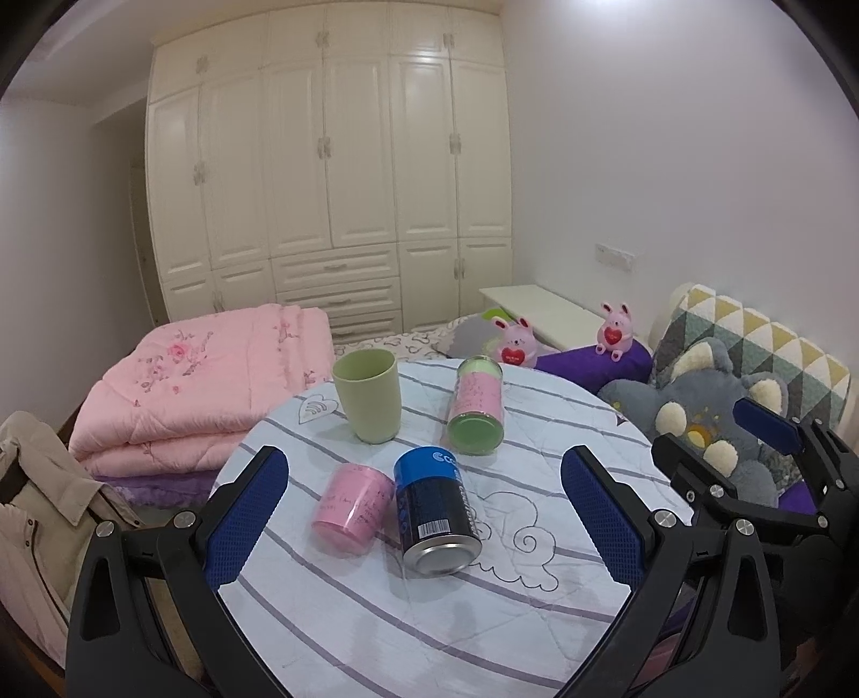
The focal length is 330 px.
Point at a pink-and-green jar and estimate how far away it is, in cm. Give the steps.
Position in the image: (477, 407)
Edges: (450, 405), (503, 405)
Size in the image = 503 - 450 = 53 px
Actual size ≈ 6.1 cm
Distance from the camera = focal length · actual size / size in the image = 330 · 6.1 / 53 = 38.0 cm
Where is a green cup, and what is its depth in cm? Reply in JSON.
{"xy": [368, 395], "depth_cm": 35.8}
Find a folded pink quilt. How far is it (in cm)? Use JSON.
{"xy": [215, 376], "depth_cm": 87.4}
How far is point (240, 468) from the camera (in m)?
0.351
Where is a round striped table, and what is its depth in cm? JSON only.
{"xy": [430, 618], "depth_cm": 19.8}
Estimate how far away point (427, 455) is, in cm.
29.9
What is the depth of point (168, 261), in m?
1.569
